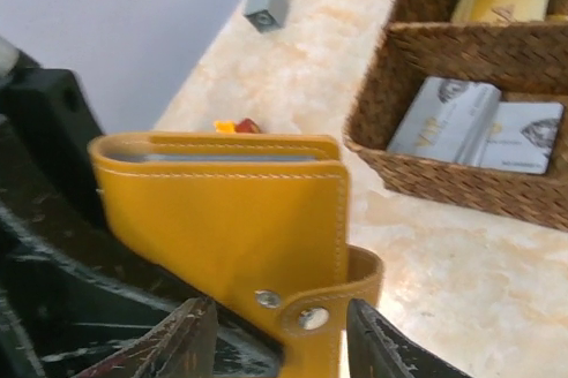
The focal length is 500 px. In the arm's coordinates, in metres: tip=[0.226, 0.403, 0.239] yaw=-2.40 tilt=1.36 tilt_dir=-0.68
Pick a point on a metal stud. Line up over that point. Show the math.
Metal stud: pixel (315, 317)
Going straight down, the gripper lands at: (315, 326)
Gap right in the picture ≈ 0.001 m
Gap up in the picture ≈ 0.003 m
Picture right, in the arm's axes = (cos(yaw), sin(yaw)) = (cos(-2.40), sin(-2.40)) = (-0.737, -0.675)
Picture up, in the arm's axes = (-sin(yaw), cos(yaw)) = (0.675, -0.737)
Move = gap right × picture right + gap up × picture up = 0.001 × (-0.737, -0.675) + 0.003 × (0.675, -0.737) = (0.001, -0.003) m
Goal = tip + move = (0.226, 0.403) + (0.001, -0.003) = (0.227, 0.400) m
Length of the move = √(0.001² + (-0.003)²) = 0.003 m
Lined up already (within 0.02 m)? 0.003 < 0.02, so yes
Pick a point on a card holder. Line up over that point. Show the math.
Card holder: pixel (226, 202)
Going straight down, the gripper lands at: (315, 326)
Gap right in the picture ≈ -0.001 m
Gap up in the picture ≈ 0.025 m
Picture right, in the arm's axes = (cos(yaw), sin(yaw)) = (cos(-2.40), sin(-2.40)) = (-0.737, -0.675)
Picture up, in the arm's axes = (-sin(yaw), cos(yaw)) = (0.675, -0.737)
Move = gap right × picture right + gap up × picture up = -0.001 × (-0.737, -0.675) + 0.025 × (0.675, -0.737) = (0.018, -0.018) m
Goal = tip + move = (0.226, 0.403) + (0.018, -0.018) = (0.244, 0.385) m
Length of the move = √(0.018² + (-0.018)²) = 0.025 m
Lined up already (within 0.02 m)? 0.025 ≥ 0.02, so no
